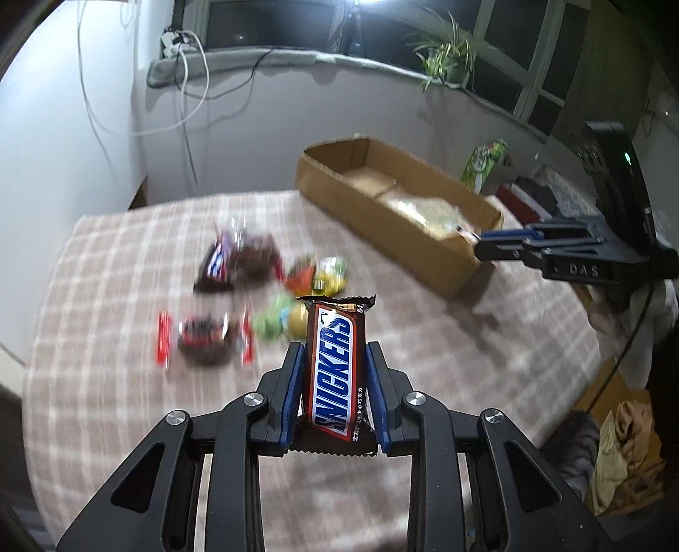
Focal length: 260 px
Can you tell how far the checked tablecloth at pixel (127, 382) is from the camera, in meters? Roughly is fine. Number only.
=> 0.15
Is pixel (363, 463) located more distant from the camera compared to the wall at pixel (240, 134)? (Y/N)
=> N.
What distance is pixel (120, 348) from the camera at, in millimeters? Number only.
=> 164
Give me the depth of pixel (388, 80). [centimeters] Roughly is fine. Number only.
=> 55
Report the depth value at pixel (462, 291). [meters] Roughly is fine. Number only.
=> 0.28
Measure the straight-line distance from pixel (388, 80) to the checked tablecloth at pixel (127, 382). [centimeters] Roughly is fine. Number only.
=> 81
